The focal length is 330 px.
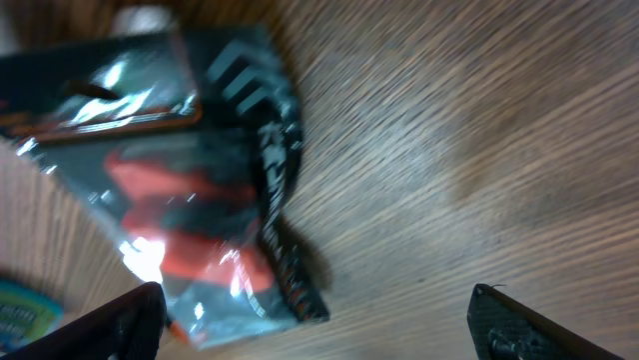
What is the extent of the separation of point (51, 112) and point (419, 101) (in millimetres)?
81

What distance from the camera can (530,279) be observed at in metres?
0.13

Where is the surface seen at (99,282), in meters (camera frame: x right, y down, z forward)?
(-0.116, 0.055, 0.171)

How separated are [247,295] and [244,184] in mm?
45

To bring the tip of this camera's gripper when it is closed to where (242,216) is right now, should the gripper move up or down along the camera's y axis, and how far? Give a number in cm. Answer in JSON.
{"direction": "up", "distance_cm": 2.4}

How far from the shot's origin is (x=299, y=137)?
0.08 meters

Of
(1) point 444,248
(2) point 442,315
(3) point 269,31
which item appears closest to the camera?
(3) point 269,31

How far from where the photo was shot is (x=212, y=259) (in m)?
0.10

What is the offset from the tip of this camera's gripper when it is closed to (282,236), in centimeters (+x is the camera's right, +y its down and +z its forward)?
(-1.2, -1.5, 1.8)

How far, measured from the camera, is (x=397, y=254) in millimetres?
123

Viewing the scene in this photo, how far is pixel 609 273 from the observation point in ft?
0.39

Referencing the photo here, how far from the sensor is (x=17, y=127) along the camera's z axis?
72 millimetres

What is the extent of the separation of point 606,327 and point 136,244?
0.20 m

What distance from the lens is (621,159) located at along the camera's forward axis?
81 mm

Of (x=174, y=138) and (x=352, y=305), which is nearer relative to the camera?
(x=174, y=138)

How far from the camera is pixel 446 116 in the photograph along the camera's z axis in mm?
77

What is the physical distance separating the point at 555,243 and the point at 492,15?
0.09 m

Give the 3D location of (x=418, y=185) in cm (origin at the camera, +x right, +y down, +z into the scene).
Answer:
(3.0, 0.2, 9.5)

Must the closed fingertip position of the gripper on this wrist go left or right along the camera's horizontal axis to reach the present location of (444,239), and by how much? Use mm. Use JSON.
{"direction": "right", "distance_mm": 45}

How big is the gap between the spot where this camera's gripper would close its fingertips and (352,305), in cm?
7.4

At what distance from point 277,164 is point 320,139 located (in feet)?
0.04

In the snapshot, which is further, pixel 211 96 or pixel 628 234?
pixel 628 234

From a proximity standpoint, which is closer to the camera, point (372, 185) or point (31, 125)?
point (31, 125)

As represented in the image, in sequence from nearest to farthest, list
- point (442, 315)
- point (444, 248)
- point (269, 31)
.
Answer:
point (269, 31) < point (444, 248) < point (442, 315)

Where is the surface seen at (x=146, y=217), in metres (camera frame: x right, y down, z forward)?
(-0.049, 0.011, 0.092)

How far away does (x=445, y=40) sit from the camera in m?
0.06
